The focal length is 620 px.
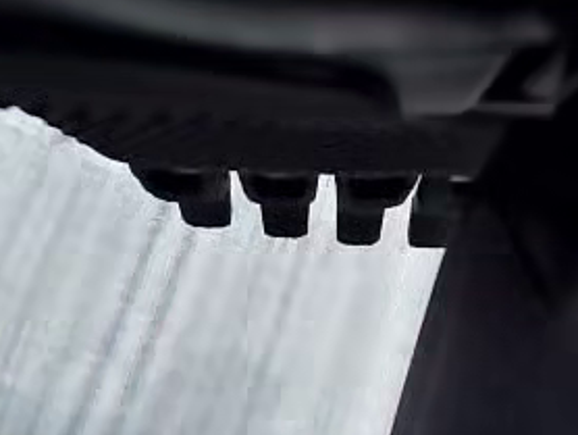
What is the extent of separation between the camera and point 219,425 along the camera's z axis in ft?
1.688

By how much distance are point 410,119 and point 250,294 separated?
20.18 inches

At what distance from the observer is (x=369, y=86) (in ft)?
0.159

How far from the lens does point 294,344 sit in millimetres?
553

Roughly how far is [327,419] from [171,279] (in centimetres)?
18.7

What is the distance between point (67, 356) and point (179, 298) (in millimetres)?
101

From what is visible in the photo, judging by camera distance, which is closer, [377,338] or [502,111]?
[502,111]

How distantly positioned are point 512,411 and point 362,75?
1.14 inches

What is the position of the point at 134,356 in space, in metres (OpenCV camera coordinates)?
(-0.129, 0.116, 0.512)

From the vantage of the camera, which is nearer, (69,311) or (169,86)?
(169,86)

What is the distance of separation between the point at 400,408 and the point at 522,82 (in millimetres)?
34

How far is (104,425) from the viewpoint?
0.490 meters

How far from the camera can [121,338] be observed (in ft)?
1.685

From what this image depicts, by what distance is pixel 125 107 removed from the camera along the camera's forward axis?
0.180ft

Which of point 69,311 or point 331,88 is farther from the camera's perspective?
point 69,311

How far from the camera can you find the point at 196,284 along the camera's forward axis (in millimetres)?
543

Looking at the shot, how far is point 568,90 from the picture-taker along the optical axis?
1.85 inches

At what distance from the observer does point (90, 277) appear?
521 mm

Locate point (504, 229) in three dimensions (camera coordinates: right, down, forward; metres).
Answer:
(0.018, 0.001, 0.050)

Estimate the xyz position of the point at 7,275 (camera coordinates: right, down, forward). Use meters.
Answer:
(-0.222, 0.048, 0.504)
